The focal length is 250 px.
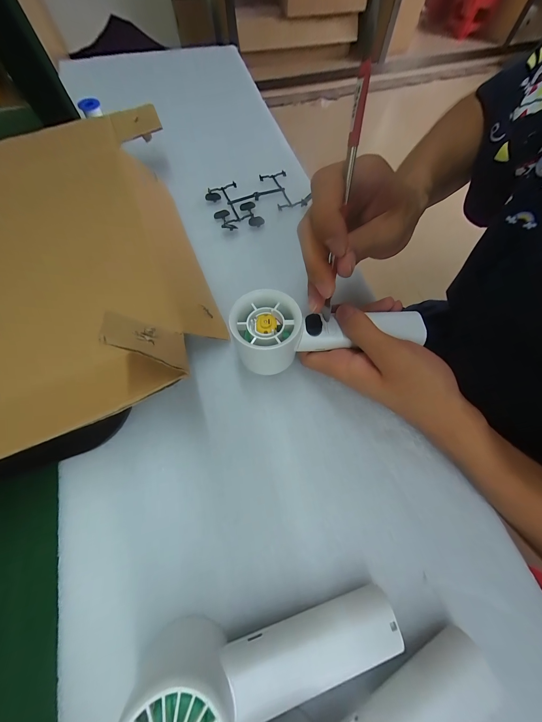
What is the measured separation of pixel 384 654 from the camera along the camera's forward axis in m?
0.150

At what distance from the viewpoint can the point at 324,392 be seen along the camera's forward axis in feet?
0.762

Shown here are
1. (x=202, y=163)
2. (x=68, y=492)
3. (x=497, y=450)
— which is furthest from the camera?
(x=202, y=163)

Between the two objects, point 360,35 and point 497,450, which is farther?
point 360,35

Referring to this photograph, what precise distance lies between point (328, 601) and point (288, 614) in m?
0.028

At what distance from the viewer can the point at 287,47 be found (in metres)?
1.609

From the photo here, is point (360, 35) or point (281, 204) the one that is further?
point (360, 35)

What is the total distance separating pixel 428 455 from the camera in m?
0.215

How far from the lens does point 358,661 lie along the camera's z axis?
0.484ft

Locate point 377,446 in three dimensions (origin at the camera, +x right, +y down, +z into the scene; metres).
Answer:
(0.094, 0.075, 0.220)

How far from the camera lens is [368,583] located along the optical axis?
6.83 inches

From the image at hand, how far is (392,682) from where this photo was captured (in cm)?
14.8

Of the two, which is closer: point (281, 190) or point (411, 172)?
point (411, 172)

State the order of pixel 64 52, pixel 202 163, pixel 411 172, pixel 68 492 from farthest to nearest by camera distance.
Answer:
pixel 64 52 → pixel 202 163 → pixel 411 172 → pixel 68 492

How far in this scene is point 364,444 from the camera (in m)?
0.220

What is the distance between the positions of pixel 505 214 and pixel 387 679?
15.00 inches

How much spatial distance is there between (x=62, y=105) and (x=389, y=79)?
2.561 metres

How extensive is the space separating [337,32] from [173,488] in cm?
267.4

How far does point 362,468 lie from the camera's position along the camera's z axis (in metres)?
0.213

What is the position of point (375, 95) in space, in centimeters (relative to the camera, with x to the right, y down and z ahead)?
(77.2, -196.3, 185.5)

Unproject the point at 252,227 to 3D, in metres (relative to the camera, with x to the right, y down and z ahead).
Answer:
(-0.022, -0.163, 0.306)

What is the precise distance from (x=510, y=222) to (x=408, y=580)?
0.331 meters

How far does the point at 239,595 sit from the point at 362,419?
159 mm
